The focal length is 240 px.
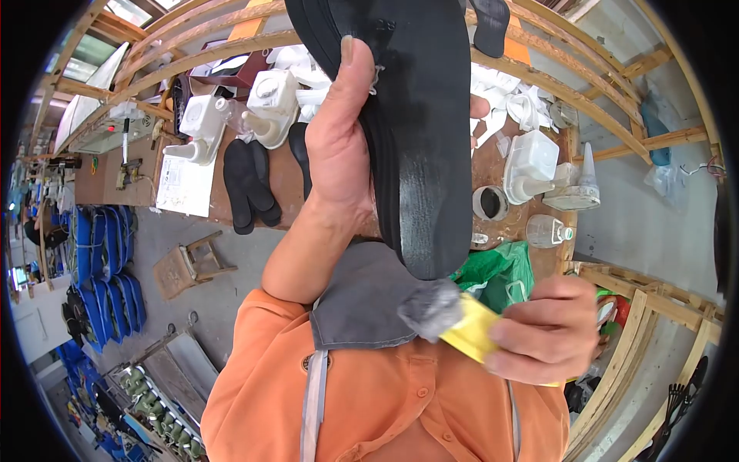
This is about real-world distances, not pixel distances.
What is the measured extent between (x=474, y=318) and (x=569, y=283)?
2.98 inches

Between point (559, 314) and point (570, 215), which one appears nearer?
point (559, 314)

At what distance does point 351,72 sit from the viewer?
9.5cm

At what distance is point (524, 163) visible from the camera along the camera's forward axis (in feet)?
1.639

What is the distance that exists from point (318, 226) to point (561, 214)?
785mm

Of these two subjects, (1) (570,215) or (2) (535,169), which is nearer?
(2) (535,169)

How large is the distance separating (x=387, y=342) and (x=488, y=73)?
2.306ft

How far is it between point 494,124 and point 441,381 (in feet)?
2.197

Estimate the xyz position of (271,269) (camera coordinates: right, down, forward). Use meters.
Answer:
(-0.120, 0.038, 0.273)

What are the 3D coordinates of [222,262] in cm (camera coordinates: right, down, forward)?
(-93.4, 15.1, 129.8)

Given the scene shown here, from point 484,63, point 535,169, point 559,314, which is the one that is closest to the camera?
point 559,314

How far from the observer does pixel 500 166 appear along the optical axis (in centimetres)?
58.4

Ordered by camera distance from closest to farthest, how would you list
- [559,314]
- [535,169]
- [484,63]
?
[559,314]
[484,63]
[535,169]

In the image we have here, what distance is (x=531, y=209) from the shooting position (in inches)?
23.64

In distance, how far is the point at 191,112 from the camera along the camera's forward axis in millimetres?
464

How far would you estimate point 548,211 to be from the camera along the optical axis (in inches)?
23.24

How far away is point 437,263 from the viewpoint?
0.482 ft

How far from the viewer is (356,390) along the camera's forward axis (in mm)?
175

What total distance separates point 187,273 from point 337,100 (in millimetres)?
1195

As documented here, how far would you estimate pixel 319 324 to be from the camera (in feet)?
0.794

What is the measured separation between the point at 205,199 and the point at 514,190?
0.910 m

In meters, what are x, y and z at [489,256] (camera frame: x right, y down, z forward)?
(0.342, 0.050, 0.619)

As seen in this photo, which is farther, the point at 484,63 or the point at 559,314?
the point at 484,63
